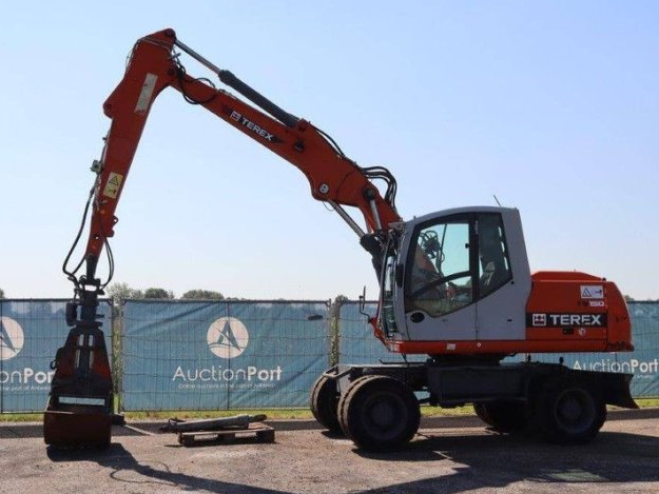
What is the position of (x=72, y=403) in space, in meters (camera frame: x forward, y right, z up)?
(12.14, -3.40, -2.07)

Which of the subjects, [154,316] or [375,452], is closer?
[375,452]

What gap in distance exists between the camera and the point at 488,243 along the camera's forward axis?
42.4ft

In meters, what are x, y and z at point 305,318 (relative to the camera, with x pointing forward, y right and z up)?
(17.19, -0.45, -1.34)

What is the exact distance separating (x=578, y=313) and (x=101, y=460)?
6.90 meters

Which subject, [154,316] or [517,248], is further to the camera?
[154,316]

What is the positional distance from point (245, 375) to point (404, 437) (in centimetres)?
503

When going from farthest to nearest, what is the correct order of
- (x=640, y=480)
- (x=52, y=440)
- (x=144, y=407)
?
(x=144, y=407), (x=52, y=440), (x=640, y=480)

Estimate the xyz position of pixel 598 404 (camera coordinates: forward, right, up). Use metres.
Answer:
(13.44, 3.91, -2.30)

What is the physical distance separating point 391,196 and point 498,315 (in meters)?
2.43

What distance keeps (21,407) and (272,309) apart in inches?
186

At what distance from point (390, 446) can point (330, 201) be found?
3705mm

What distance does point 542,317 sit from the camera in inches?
515

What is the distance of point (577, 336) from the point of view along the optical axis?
43.6ft

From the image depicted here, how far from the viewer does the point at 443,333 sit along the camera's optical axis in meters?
12.8

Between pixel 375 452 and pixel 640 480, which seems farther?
pixel 375 452

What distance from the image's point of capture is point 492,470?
35.7 ft

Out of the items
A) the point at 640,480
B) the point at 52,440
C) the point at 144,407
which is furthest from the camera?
the point at 144,407

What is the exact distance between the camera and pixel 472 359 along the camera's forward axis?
13369 millimetres

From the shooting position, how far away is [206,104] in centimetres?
1332

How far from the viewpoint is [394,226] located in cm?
1322

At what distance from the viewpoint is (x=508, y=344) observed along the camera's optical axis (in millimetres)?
13000

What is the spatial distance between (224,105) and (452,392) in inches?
207
